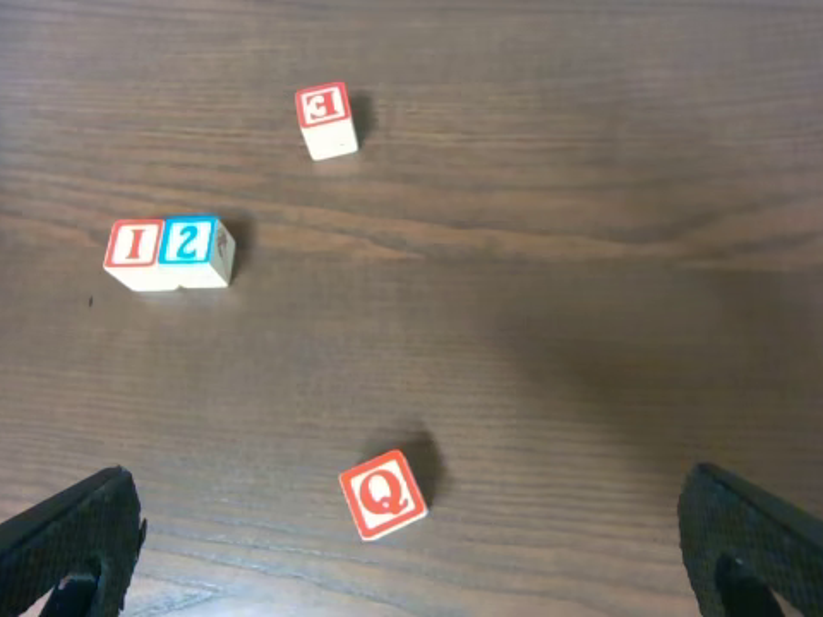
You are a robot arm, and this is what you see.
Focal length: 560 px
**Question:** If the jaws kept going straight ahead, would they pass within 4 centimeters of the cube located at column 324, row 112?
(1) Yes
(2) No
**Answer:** (2)

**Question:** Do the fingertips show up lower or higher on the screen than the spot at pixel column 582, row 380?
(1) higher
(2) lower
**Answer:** (2)

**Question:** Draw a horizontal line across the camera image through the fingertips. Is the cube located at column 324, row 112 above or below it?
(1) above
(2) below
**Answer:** (1)

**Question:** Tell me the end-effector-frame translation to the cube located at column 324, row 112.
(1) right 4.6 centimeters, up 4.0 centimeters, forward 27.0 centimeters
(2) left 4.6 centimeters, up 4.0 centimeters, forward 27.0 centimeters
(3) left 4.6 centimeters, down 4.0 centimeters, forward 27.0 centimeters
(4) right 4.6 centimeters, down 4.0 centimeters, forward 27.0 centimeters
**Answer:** (2)

